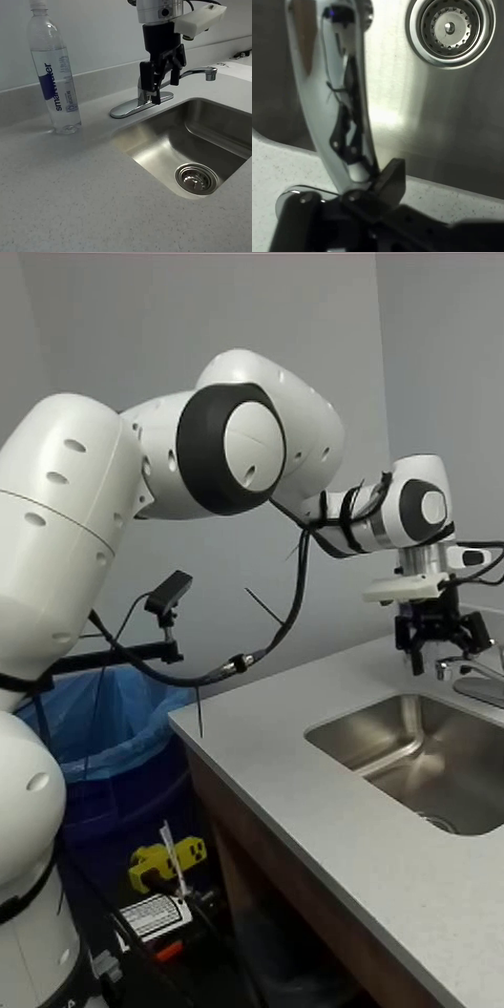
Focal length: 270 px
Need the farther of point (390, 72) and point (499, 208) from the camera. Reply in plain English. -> Point (390, 72) is further away.
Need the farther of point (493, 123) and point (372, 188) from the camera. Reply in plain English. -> Point (493, 123) is further away.
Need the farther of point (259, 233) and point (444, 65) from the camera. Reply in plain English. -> Point (444, 65) is further away.
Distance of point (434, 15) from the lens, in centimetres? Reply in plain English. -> Close to 36.6 cm.
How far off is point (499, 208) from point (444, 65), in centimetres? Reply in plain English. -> Around 21.0 cm, point to point.
